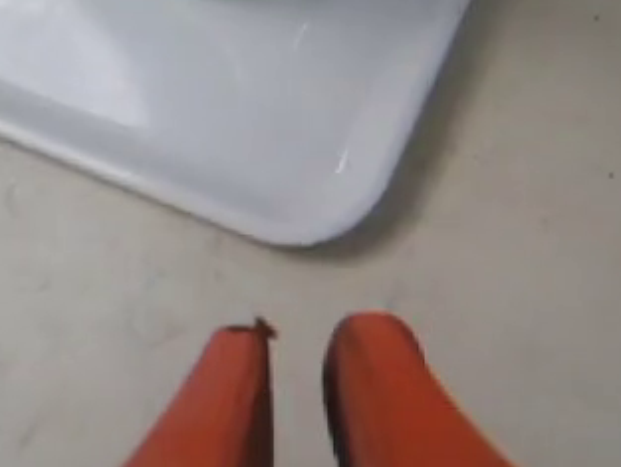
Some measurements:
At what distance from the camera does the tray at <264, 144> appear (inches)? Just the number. 13.0
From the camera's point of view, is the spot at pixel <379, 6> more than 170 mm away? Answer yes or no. yes
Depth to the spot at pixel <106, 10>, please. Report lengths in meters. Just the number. 0.356
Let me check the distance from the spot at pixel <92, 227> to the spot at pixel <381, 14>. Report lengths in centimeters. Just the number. 12.6
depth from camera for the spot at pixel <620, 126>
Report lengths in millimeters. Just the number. 317
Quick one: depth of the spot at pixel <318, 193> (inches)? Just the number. 12.7
